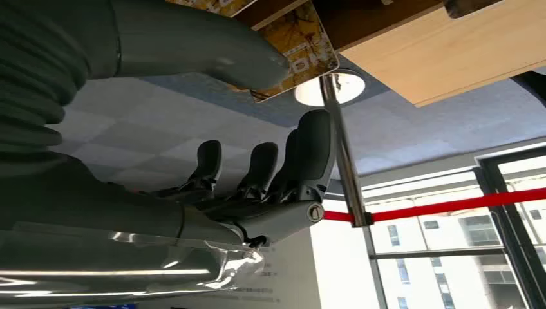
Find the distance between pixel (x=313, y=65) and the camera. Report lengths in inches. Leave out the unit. 6.2
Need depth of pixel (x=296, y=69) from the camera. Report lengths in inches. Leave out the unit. 6.4
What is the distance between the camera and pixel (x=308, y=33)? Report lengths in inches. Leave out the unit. 6.2
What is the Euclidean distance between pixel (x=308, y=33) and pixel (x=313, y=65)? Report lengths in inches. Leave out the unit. 0.7
